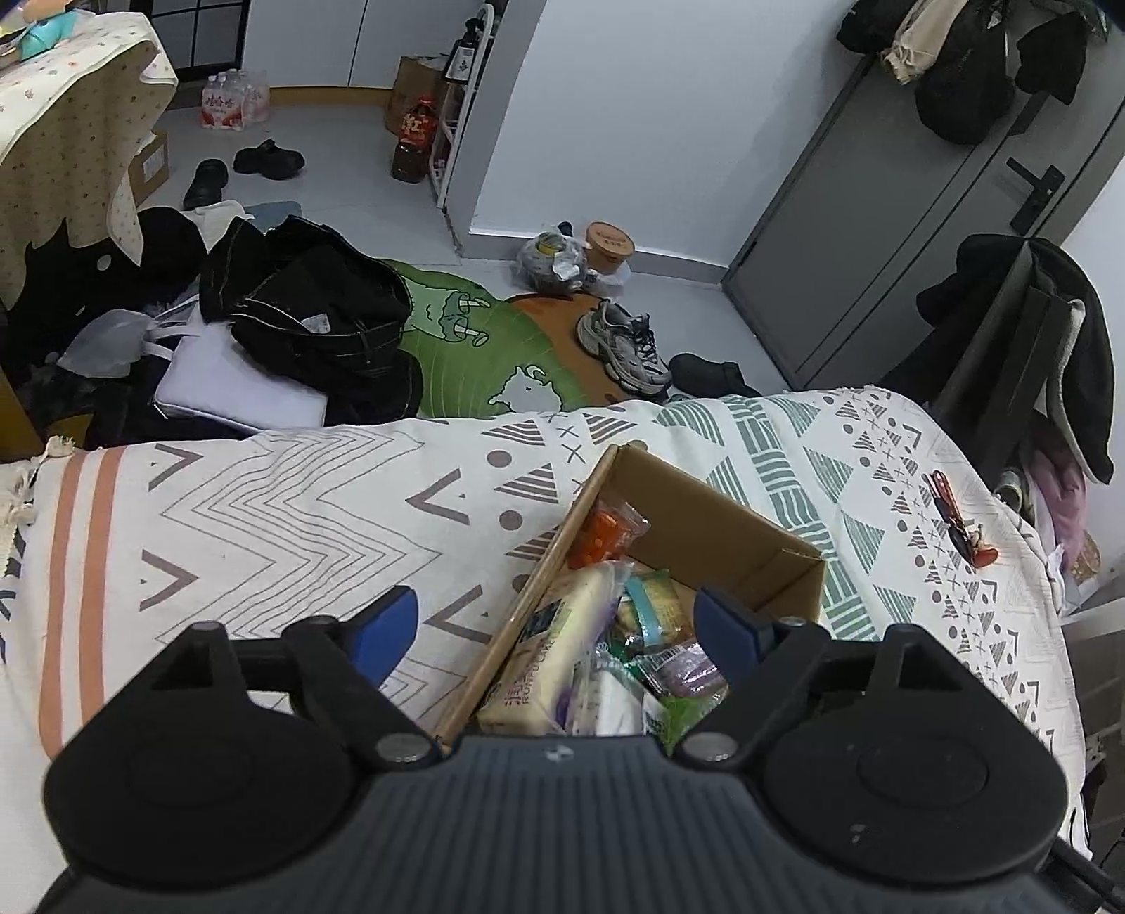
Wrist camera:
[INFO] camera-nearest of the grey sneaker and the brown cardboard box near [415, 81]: grey sneaker
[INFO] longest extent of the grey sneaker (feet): 0.8
